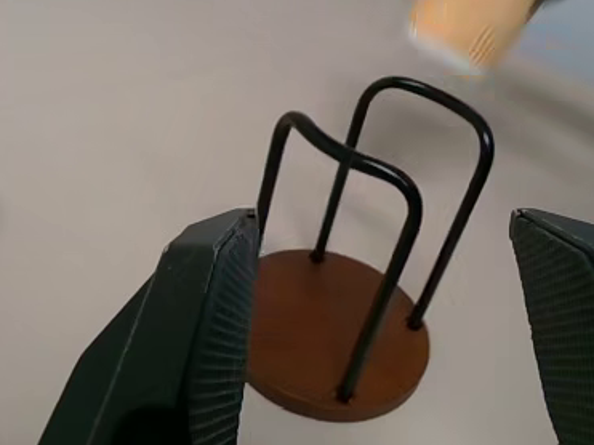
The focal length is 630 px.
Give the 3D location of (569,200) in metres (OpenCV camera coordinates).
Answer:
(0.206, -0.016, 0.471)

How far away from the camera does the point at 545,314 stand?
91mm

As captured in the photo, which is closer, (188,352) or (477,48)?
(188,352)

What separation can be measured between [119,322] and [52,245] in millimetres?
274

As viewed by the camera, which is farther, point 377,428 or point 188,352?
point 377,428

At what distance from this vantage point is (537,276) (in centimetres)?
9.4

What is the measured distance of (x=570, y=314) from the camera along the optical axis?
0.264ft

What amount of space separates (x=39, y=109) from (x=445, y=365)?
306 millimetres

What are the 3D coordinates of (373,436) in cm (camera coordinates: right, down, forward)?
(3.3, 9.1, 27.3)

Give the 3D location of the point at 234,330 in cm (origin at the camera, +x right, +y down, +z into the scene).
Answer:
(-0.8, 1.4, 8.3)

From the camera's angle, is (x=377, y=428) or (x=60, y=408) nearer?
(x=60, y=408)

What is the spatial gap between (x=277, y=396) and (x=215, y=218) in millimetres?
192

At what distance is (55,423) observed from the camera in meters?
0.065

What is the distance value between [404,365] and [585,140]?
378mm

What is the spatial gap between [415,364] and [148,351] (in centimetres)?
24.6

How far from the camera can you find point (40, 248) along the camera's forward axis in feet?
1.054

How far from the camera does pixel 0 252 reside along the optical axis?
0.314 meters

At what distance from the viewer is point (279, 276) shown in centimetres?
32.2

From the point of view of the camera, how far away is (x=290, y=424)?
0.270m

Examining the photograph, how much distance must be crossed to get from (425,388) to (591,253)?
233mm

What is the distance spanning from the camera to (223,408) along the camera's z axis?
0.076 meters
